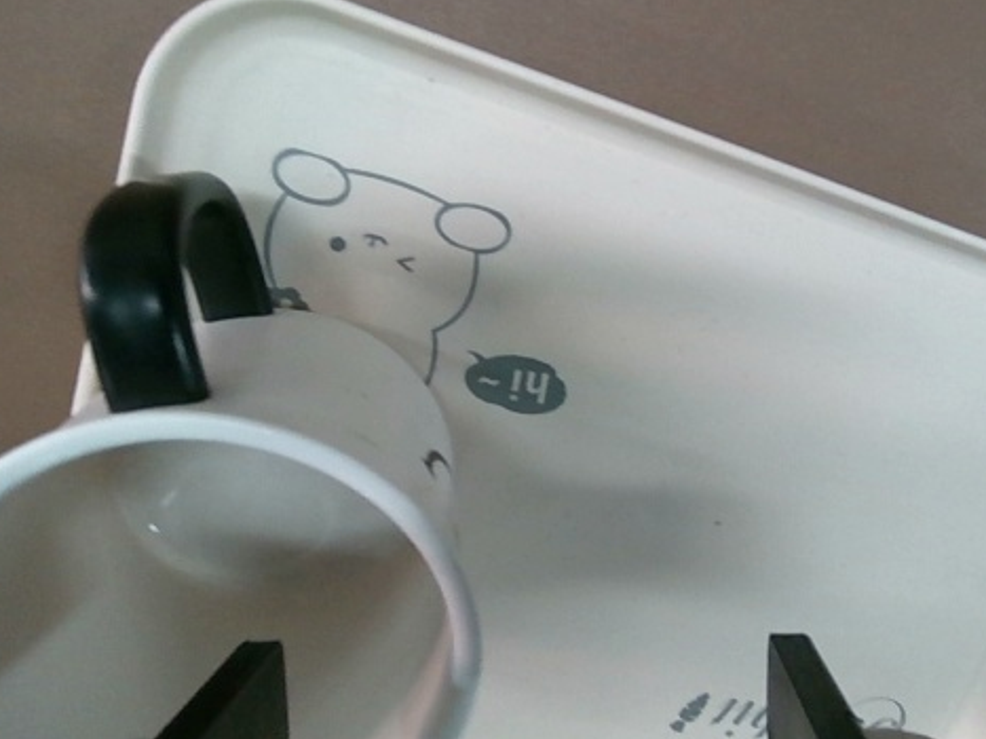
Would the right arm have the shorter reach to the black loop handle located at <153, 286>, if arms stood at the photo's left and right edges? No.
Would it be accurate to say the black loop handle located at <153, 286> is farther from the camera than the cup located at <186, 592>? No.
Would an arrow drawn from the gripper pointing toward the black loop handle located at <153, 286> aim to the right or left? Left.
